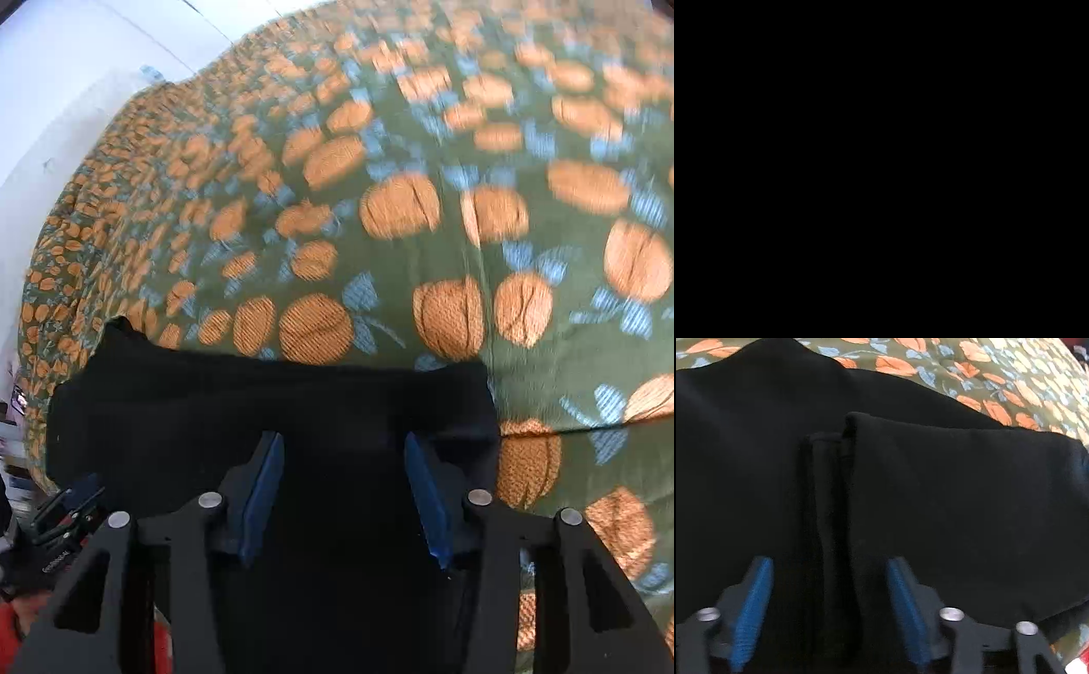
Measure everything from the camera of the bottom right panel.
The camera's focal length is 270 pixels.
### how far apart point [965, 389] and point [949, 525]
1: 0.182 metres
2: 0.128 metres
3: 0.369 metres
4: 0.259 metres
1: 0.182 metres

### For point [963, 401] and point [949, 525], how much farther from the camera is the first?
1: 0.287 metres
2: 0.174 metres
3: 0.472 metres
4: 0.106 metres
4: 0.106 metres

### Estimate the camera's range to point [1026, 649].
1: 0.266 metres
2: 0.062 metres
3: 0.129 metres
2: 0.062 metres

